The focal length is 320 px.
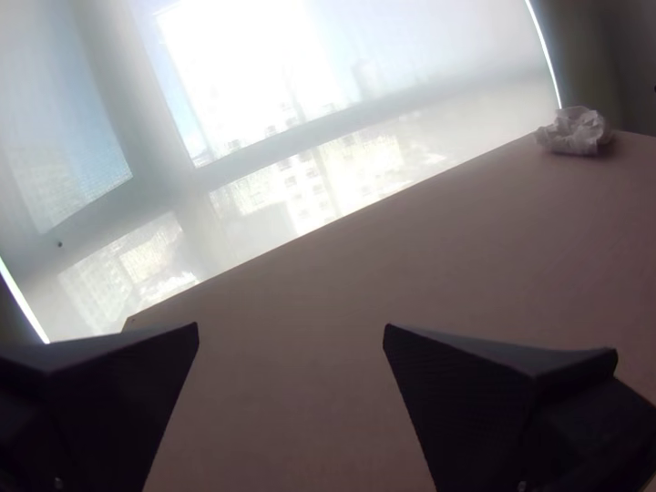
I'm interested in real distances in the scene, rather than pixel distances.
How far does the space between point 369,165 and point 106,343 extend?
0.70 meters

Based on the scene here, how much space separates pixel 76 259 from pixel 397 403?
0.71 meters

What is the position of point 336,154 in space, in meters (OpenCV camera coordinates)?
(0.022, -0.203, 0.679)

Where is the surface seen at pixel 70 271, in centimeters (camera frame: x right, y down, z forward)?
(-58.8, 5.6, 54.5)

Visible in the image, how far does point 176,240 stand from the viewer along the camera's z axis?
0.62 m

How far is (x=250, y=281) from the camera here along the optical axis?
42.0cm

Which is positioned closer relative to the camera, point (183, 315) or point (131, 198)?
point (183, 315)

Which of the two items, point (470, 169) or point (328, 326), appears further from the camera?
point (470, 169)

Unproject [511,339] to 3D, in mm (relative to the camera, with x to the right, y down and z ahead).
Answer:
(139, 68, 199)

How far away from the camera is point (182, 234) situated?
619mm

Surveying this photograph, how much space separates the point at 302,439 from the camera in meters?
0.18

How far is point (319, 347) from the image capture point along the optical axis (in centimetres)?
26.4

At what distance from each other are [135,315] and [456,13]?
106.6 centimetres

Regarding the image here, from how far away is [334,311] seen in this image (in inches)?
11.99

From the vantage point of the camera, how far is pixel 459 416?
64 millimetres

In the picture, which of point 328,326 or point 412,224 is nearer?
point 328,326

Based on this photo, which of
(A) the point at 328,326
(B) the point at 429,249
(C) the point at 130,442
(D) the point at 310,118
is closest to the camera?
(C) the point at 130,442

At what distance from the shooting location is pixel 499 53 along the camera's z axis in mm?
744

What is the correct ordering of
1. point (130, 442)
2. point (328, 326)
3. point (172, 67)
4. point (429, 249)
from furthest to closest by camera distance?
1. point (172, 67)
2. point (429, 249)
3. point (328, 326)
4. point (130, 442)

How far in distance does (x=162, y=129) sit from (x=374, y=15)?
0.56 meters

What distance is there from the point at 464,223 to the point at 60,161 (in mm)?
754

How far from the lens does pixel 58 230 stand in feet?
1.67

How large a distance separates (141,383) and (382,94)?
744mm
